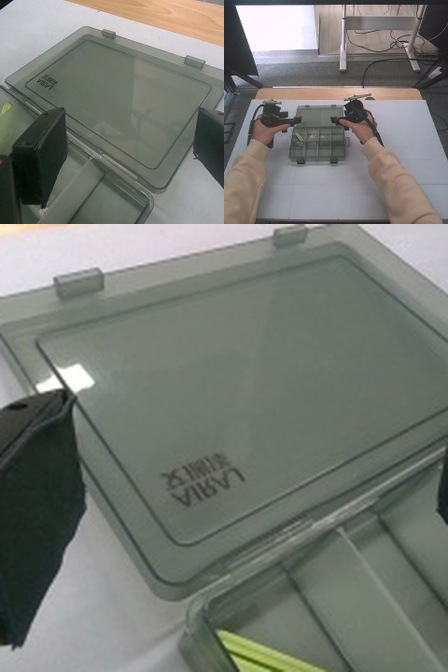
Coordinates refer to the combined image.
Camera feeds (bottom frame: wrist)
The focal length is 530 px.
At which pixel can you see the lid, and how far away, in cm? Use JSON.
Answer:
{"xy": [260, 372], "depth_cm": 23.1}

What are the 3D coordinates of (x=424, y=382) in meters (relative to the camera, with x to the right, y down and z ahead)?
(0.098, -0.032, 0.257)

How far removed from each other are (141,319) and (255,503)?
9.6 cm

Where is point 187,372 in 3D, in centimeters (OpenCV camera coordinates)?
(-1.5, -3.1, 22.0)

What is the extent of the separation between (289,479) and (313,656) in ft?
0.216

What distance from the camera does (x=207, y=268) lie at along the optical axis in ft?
0.845

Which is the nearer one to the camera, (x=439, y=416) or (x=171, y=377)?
(x=171, y=377)

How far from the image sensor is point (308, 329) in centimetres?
25.5

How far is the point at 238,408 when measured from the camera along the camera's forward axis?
21.7 cm

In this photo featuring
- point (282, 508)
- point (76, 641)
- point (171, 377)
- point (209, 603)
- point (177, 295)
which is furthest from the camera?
point (177, 295)

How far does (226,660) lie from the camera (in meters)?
0.126

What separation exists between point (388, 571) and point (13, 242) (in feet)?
0.688

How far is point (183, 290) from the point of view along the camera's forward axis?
24.5cm

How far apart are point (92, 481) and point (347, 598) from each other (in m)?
0.092

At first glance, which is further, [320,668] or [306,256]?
[306,256]

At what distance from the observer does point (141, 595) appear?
0.168 meters

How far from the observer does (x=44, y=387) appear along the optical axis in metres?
0.198

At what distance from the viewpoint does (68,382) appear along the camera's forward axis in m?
0.202
